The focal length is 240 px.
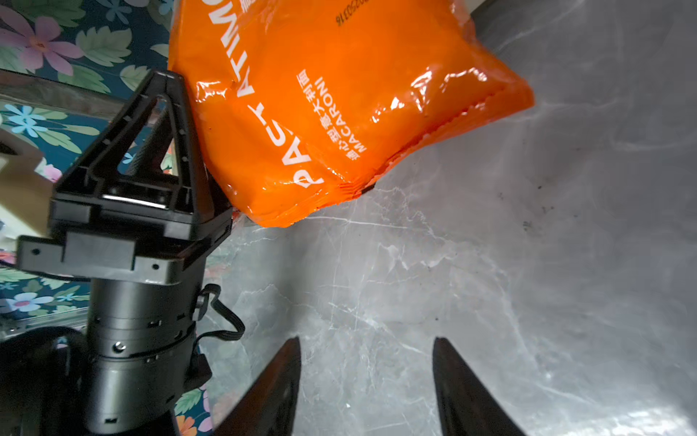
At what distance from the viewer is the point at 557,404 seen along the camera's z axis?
138 millimetres

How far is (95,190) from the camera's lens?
0.121 meters

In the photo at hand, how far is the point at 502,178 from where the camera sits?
6.16 inches

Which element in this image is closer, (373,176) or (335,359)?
(373,176)

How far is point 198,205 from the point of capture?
132mm

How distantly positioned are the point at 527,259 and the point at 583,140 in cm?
6.7

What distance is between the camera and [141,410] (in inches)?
5.64

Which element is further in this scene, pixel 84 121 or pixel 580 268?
pixel 84 121

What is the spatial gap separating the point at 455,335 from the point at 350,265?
118 mm

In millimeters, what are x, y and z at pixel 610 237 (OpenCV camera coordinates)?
(124, 13, 122)

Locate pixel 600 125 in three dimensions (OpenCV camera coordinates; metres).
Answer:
(0.121, -0.041, 0.124)

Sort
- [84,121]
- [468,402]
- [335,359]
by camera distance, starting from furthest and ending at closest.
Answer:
1. [84,121]
2. [335,359]
3. [468,402]

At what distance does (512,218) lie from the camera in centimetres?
15.3

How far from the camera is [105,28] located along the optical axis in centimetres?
33.3

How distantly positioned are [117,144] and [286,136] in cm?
9.2

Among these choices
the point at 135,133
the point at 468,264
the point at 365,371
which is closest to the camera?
the point at 135,133

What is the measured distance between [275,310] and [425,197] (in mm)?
316

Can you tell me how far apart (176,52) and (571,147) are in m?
0.222

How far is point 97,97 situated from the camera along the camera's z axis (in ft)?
1.078

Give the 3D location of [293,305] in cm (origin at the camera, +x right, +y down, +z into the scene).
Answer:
(-10.0, 12.7, 34.8)

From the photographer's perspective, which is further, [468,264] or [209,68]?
[468,264]

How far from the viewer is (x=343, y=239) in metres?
0.268

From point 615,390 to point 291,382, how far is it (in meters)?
0.158
